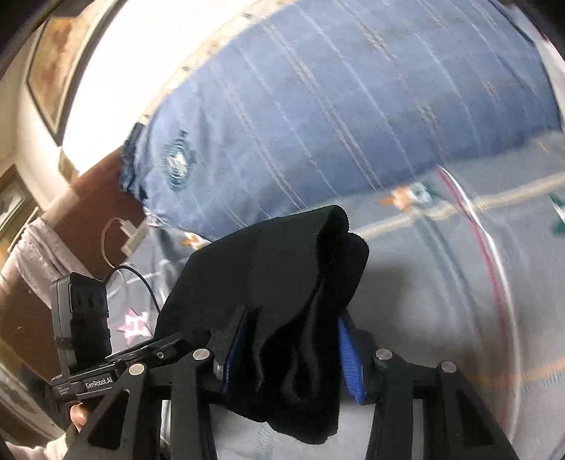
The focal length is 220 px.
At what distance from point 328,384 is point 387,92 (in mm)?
418

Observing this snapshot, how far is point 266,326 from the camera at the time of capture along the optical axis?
3.84 inches

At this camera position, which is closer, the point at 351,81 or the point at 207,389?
the point at 207,389

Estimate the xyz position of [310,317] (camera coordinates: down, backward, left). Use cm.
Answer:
(3.8, -9.3, -1.2)

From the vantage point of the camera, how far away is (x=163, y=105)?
20.64 inches

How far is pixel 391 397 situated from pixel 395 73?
43.8cm

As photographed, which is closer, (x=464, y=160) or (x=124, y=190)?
(x=464, y=160)

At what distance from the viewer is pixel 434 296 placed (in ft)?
0.537

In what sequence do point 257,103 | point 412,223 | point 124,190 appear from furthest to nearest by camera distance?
point 124,190
point 257,103
point 412,223

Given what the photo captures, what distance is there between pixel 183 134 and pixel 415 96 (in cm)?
52.6

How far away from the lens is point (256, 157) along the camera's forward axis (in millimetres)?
455

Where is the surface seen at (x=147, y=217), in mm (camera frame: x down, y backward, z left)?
(-53, -696, 476)

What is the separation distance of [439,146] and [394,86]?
13.3 centimetres

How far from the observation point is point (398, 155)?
354 millimetres

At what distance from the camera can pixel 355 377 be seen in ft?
0.206

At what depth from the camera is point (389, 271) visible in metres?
0.217

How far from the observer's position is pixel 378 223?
0.290 meters

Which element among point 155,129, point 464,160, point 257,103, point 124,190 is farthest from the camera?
point 124,190

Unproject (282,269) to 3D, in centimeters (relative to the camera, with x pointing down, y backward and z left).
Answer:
(2.1, -11.9, 0.0)

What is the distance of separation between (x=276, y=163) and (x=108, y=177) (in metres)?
0.684

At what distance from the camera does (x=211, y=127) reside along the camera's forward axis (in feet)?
1.544

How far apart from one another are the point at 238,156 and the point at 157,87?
657mm

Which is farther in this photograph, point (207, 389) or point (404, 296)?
point (404, 296)
